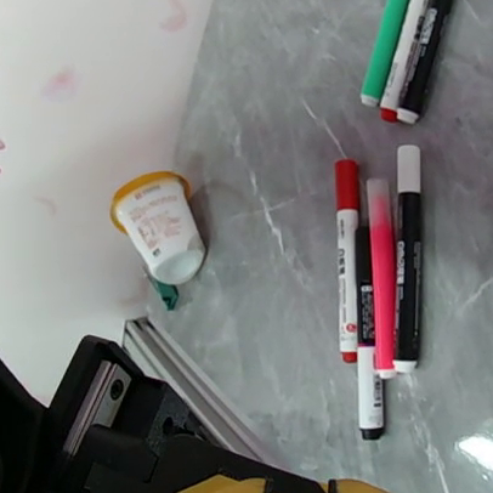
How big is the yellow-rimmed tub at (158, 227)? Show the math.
True size ≈ 12.6 cm
Edge pixels: (134, 179), (196, 272)
Size in pixels = sqrt((196 - 134)^2 + (272 - 179)^2) = 112 px
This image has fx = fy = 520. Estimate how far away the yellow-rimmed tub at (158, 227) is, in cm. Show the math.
Distance = focal length * true size / size in pixels = 520 * 12.6 / 112 = 58.5 cm
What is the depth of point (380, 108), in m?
0.345
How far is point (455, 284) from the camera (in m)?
0.301
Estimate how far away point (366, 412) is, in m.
0.326
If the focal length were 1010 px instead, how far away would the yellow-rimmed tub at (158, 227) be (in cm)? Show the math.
Distance = focal length * true size / size in pixels = 1010 * 12.6 / 112 = 113.6 cm
